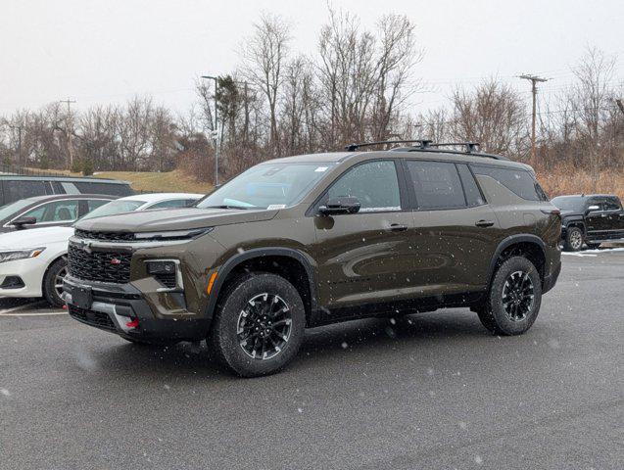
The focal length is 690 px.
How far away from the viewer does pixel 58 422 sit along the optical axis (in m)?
4.35

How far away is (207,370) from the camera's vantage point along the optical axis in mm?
5684

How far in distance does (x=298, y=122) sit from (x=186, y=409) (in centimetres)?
4165

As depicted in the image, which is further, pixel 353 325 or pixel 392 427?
pixel 353 325

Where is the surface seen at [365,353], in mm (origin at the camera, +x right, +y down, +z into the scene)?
(502, 1109, 6430)

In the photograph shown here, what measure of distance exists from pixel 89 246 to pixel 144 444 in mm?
1994

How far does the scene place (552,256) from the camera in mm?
7664

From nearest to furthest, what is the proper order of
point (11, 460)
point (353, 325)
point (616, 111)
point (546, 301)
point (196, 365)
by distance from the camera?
1. point (11, 460)
2. point (196, 365)
3. point (353, 325)
4. point (546, 301)
5. point (616, 111)

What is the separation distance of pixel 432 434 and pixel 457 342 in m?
2.93

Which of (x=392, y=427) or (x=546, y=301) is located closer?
(x=392, y=427)

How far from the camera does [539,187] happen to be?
7801 millimetres

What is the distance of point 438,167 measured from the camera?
6.85 metres

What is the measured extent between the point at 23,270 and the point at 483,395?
592 centimetres

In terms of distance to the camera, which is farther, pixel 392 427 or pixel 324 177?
pixel 324 177

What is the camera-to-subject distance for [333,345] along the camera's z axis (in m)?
6.82

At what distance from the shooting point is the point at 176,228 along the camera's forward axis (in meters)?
5.13

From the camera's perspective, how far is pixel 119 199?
10.3 meters

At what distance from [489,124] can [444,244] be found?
118ft

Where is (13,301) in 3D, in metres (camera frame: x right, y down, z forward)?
(-4.18, 0.93, 9.66)

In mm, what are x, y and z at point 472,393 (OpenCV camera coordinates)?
(1189, 1171, 5109)

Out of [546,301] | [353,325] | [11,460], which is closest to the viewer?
[11,460]

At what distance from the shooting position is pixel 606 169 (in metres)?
40.2

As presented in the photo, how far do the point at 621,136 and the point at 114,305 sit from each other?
141 ft
